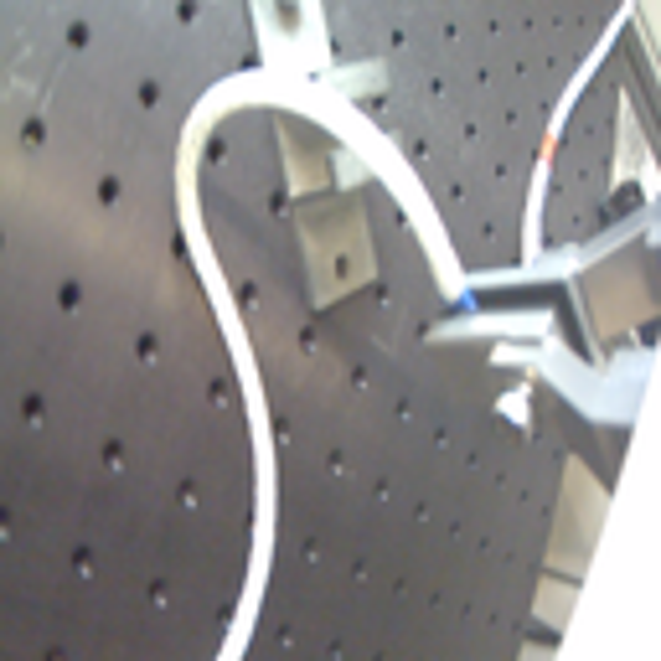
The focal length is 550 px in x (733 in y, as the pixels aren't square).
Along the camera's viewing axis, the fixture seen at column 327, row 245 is 7 inches out.
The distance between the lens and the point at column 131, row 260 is 5 inches.
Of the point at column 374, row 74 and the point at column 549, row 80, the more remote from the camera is the point at column 549, row 80.
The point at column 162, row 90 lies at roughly 6 inches from the camera.
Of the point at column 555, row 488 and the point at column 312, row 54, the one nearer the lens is the point at column 312, row 54.
